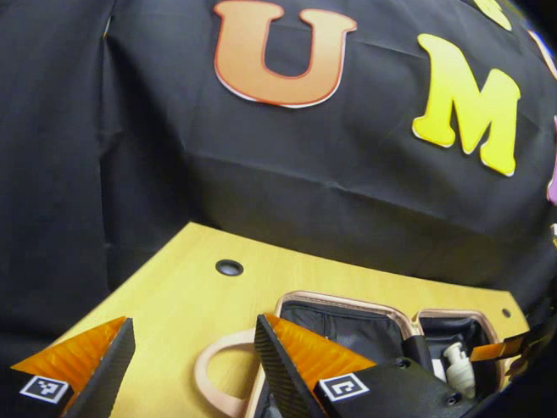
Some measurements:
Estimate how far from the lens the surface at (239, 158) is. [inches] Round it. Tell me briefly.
The z-distance from the camera to the surface at (239, 158) is 21 inches.
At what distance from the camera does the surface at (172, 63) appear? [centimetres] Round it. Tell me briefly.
The estimated depth of the surface at (172, 63) from the camera is 46 centimetres.
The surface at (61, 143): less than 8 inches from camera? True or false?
False.
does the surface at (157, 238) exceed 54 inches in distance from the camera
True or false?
False.
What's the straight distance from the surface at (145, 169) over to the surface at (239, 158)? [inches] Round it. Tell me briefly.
Between the surface at (145, 169) and the surface at (239, 158), the distance is 9 inches.
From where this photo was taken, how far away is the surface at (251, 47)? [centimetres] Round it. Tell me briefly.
Looking through the camera, the surface at (251, 47) is about 47 centimetres away.
